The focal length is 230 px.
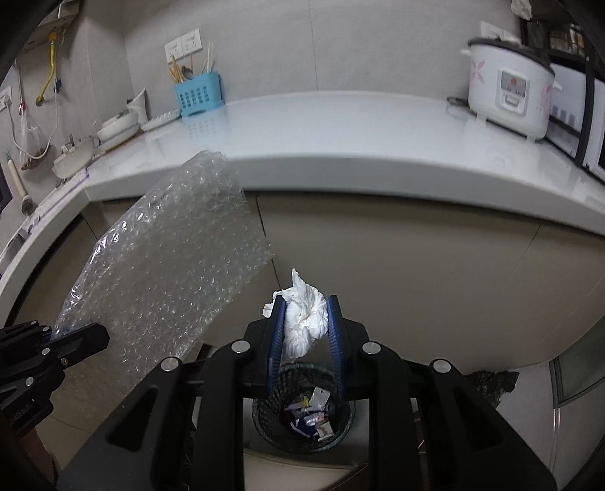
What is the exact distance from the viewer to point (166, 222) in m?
0.129

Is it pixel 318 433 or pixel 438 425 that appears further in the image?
pixel 318 433

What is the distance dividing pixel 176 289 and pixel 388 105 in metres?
0.465

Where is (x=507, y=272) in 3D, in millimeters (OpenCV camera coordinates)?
(302, 41, 256)

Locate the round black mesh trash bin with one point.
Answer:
(264, 418)

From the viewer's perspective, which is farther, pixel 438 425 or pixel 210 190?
pixel 210 190

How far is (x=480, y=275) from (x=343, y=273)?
21.3 cm

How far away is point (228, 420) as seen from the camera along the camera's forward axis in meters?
0.047

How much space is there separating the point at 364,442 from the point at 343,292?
0.667 m

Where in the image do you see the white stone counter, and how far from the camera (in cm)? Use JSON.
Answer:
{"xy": [340, 125], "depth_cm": 27.1}

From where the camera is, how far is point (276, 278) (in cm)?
37.6

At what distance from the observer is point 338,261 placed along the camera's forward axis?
316mm

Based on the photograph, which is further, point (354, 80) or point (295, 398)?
point (295, 398)

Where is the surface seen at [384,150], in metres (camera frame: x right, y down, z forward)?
(0.072, -0.090, 0.198)

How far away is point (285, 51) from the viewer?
20.15 inches

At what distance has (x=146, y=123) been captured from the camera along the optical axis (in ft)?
1.922

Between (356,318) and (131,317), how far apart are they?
373mm

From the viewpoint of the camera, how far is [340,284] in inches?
13.84

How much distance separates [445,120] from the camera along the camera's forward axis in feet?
1.035
